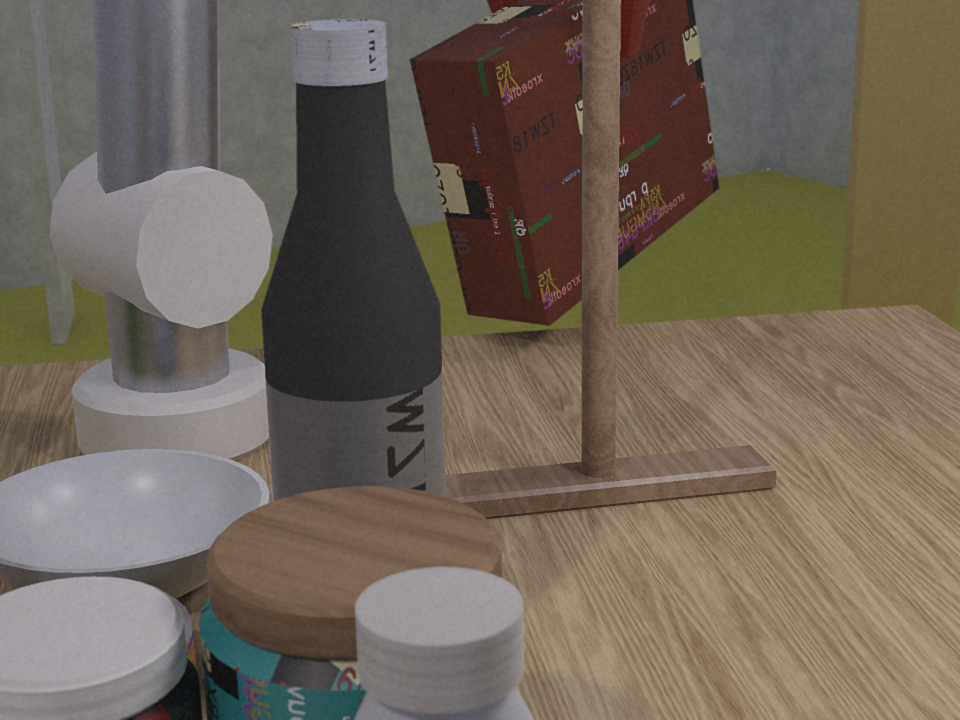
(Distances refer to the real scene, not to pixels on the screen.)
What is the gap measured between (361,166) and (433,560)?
0.149 meters

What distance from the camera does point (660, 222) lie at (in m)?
0.975

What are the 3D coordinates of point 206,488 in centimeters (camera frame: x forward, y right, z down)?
(67.6, -11.8, 5.5)

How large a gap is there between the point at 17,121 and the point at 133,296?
10.973 feet

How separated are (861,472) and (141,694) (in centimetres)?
44.1

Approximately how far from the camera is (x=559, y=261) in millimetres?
894

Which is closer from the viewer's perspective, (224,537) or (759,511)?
(224,537)

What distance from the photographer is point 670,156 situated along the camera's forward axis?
975mm

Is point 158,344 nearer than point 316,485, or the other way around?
point 316,485

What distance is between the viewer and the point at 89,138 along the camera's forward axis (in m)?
3.981

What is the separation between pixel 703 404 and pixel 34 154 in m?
2.819

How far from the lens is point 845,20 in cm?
478.6

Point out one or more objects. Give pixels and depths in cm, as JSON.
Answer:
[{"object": "jar", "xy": [312, 591], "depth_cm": 38.7}]

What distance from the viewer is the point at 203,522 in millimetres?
669

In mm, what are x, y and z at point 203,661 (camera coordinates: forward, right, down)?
(409, -72, 79)

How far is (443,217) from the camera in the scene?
4.596m

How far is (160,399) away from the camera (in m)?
0.746

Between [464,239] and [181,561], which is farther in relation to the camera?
[464,239]
